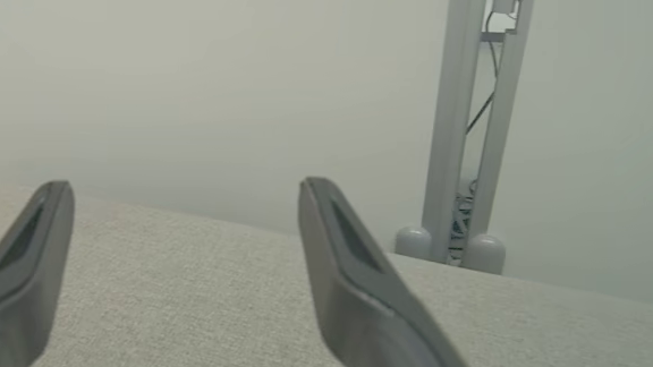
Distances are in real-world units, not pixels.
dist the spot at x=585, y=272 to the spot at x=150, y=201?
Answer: Straight-line distance, the spot at x=585, y=272 to the spot at x=150, y=201: 20.5 inches.
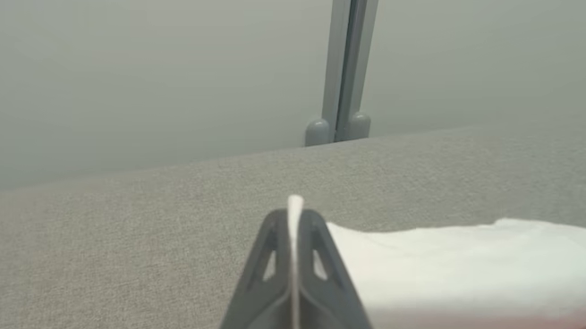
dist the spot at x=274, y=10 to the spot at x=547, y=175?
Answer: Straight-line distance, the spot at x=274, y=10 to the spot at x=547, y=175: 15.4 inches.
